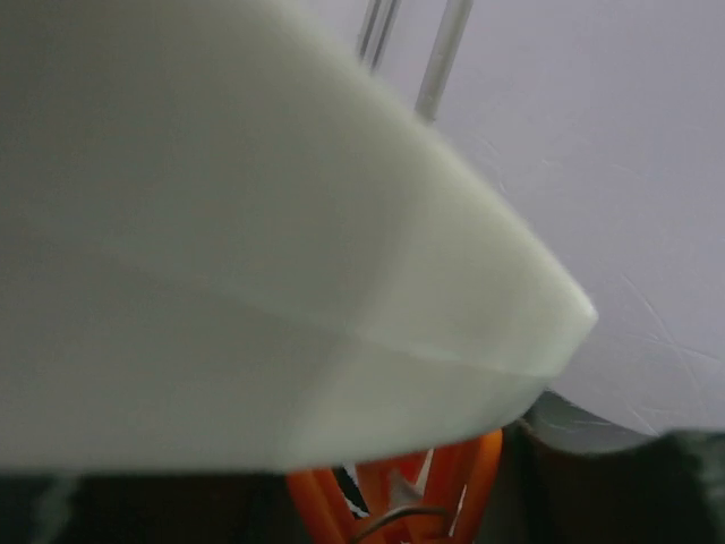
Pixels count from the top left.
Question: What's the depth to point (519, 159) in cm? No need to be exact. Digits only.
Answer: 59

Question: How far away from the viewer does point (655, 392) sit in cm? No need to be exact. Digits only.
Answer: 53

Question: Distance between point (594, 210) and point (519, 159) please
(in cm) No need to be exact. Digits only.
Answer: 11

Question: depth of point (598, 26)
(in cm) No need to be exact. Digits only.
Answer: 50

